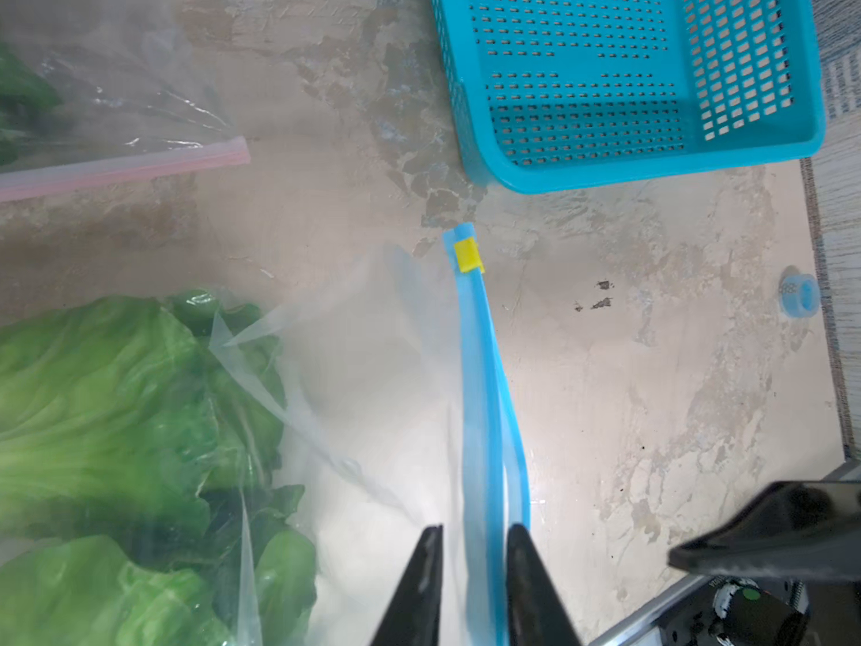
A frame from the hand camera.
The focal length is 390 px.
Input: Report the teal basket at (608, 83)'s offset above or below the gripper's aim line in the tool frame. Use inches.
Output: Move 4.4 inches up.
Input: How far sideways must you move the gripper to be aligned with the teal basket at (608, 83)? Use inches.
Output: From here, 5.2 inches to the right.
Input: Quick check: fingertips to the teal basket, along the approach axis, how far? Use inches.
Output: It's 15.2 inches.
